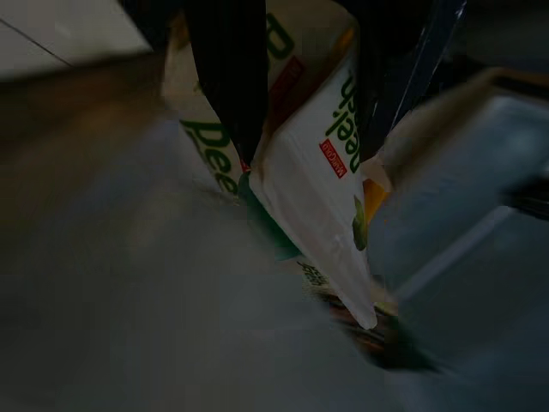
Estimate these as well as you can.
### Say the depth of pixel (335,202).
9.2 cm

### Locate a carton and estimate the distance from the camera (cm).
(312,188), 8.5 cm

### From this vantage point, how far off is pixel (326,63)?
8.0 cm

